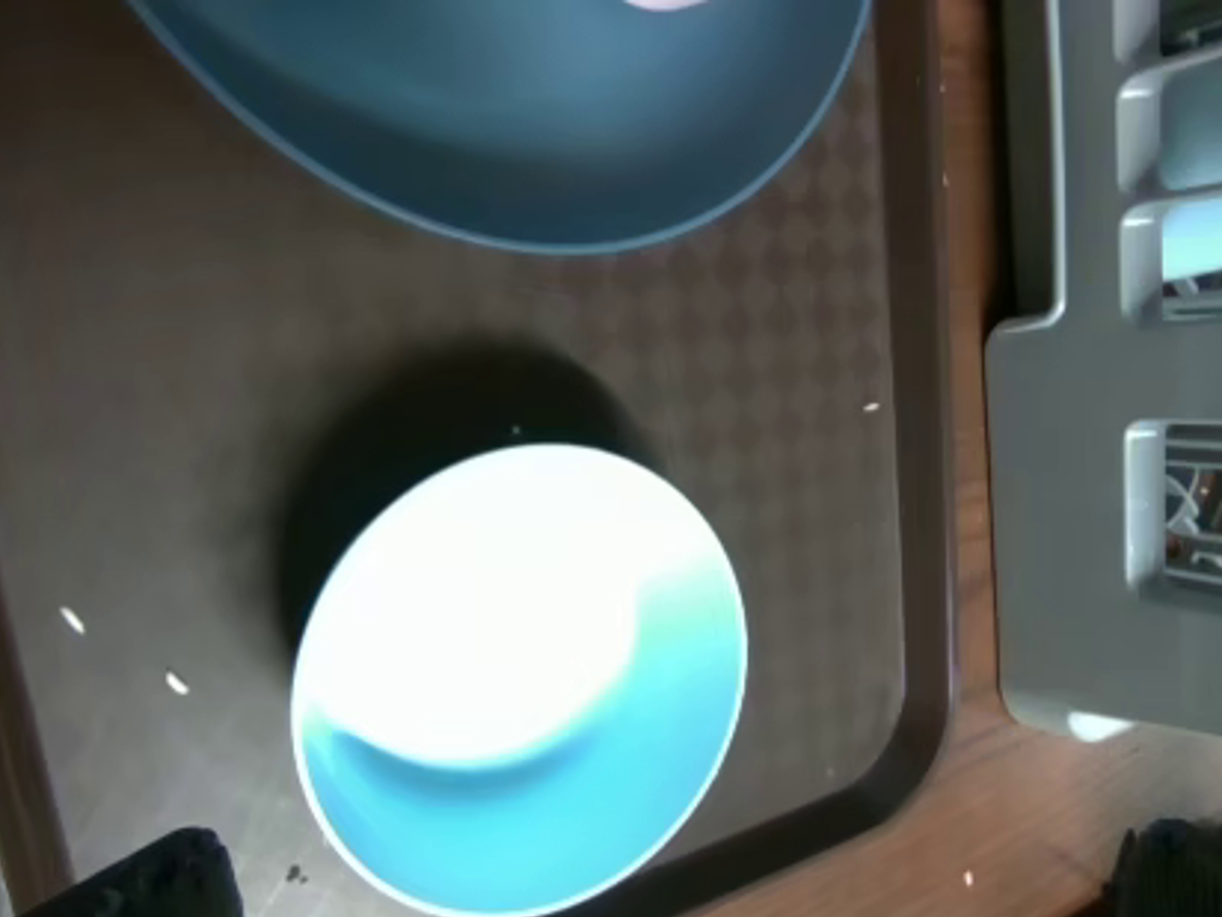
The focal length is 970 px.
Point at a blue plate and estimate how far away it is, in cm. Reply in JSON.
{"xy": [517, 698], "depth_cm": 28.5}
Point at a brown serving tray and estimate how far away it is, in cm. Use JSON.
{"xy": [161, 339], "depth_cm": 22.5}
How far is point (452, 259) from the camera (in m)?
0.26
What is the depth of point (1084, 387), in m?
0.34
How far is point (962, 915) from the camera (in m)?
0.41
